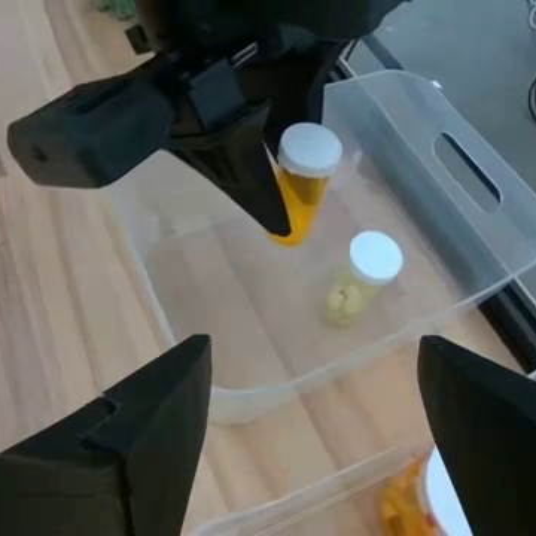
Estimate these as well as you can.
Check whether the end effector's approach axis comes within 0.05 m of the medicine bottle seen at (x=310, y=146).
Answer:
yes
What advance is still needed to bring the fingertips level with the medicine bottle seen at (x=310, y=146)?
Answer:
~0.117 m
